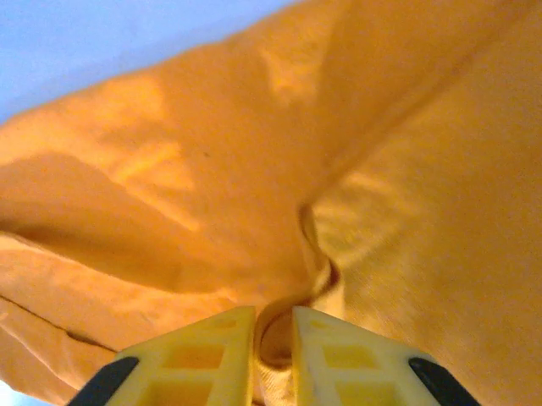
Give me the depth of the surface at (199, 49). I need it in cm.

Approximately 12.2 cm.

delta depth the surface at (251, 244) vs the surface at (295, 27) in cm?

It's 3.6 cm farther away.

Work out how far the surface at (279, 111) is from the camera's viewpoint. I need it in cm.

11.2 cm.

